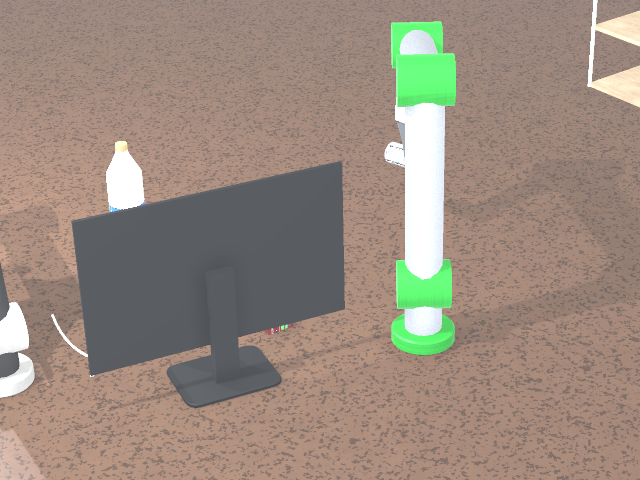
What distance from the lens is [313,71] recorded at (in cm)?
472.3

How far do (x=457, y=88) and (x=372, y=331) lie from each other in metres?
1.45

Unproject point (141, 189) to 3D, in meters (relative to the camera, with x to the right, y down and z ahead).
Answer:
(-0.439, -0.124, 3.567)

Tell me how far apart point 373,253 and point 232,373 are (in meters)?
0.65

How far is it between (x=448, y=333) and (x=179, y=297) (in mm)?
627

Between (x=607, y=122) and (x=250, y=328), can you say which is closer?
(x=250, y=328)

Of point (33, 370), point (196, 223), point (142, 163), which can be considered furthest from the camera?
point (142, 163)

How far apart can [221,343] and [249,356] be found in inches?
5.87

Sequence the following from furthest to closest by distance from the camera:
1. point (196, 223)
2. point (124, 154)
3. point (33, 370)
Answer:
point (124, 154) → point (33, 370) → point (196, 223)

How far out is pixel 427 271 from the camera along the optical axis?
10.387 feet

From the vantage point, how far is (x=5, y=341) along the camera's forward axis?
3.09m

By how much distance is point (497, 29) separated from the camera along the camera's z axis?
16.471ft

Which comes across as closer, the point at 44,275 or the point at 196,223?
the point at 196,223

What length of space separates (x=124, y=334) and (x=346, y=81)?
6.037ft

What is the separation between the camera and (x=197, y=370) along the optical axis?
318.6cm

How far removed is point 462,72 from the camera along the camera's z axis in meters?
4.68

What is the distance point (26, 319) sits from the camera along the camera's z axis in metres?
3.41

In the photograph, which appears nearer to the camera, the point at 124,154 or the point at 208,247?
the point at 208,247

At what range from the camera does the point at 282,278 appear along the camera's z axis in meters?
3.12

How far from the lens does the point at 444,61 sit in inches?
116.96

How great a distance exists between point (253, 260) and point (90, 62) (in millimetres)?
1980

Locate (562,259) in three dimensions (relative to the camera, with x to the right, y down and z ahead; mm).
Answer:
(602, 48, 3600)

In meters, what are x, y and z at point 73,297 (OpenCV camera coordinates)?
(-0.594, 0.139, 3.494)
